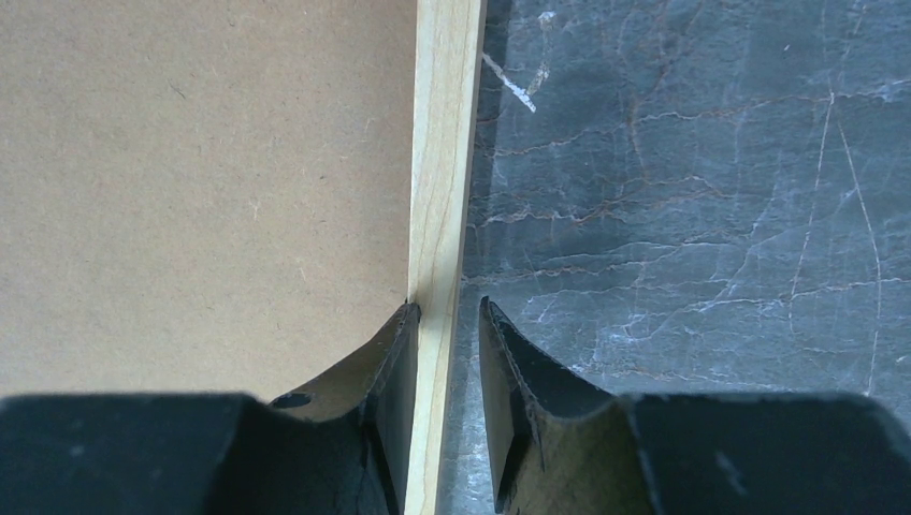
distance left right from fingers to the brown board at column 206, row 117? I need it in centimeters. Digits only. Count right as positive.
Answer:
-7.3
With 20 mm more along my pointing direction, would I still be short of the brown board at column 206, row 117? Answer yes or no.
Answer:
Yes
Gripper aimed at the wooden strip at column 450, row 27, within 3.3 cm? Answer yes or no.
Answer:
No
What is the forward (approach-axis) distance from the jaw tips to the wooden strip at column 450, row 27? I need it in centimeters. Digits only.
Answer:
3.8
